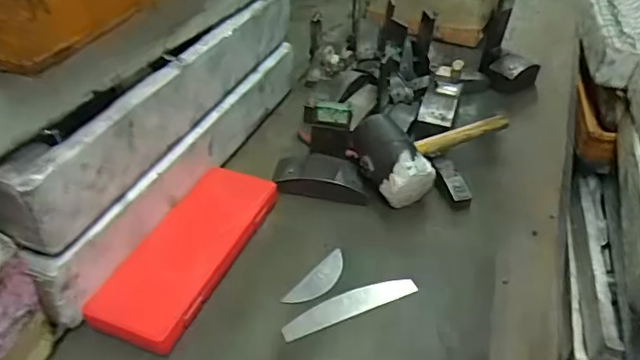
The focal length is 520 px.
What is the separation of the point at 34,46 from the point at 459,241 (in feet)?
1.661

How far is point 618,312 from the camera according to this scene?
1.007 meters

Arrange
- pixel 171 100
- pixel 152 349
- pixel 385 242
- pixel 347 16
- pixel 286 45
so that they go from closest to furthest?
pixel 152 349 < pixel 171 100 < pixel 385 242 < pixel 286 45 < pixel 347 16

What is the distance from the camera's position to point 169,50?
23.39 inches

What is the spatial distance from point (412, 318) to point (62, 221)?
0.362 meters

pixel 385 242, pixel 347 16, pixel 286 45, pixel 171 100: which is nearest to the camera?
pixel 171 100

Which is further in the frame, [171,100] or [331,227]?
[331,227]

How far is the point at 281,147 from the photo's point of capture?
0.781 meters

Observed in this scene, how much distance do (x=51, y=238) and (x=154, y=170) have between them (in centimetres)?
14.3

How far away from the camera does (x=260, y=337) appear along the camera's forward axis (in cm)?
52.6

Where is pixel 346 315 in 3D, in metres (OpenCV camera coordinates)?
(0.028, 0.145, 0.552)

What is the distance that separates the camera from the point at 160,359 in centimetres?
48.8

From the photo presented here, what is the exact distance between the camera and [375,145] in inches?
26.13

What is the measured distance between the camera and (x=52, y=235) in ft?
1.492

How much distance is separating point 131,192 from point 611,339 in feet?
2.972

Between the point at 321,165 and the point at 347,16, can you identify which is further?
the point at 347,16

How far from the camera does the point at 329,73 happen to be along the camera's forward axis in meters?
0.827

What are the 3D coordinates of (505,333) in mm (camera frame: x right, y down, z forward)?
(198, 164, 550)

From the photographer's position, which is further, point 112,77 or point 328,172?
point 328,172

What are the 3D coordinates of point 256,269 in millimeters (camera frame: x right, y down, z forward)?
(-74, 104, 598)

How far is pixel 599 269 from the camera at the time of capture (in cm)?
110.5

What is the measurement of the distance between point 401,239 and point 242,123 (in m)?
0.285

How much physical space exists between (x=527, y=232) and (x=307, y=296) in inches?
11.96
